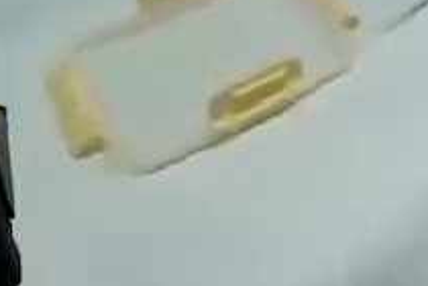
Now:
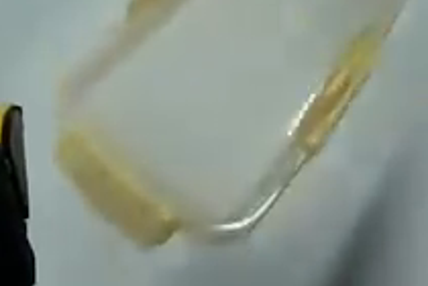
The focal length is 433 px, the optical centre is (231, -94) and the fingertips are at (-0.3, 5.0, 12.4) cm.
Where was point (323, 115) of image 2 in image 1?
[236, 113]
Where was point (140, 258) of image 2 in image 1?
[69, 160]
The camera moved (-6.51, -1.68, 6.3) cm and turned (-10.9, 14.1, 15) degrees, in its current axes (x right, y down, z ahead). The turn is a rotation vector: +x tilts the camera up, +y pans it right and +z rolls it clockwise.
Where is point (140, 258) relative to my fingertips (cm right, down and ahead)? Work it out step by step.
Match in image 1: (69, 160)
Lens distortion: too large to triangulate
Depth by eye: about 13.1 cm
Right of the camera: about -3.7 cm
Down from the camera: about 14.4 cm
From the fingertips = (right, down, depth) - fingertips = (-3.7, 14.4, 13.1) - (-0.3, 5.0, 12.4) = (-3.4, 9.4, 0.7) cm
Between the fingers? no
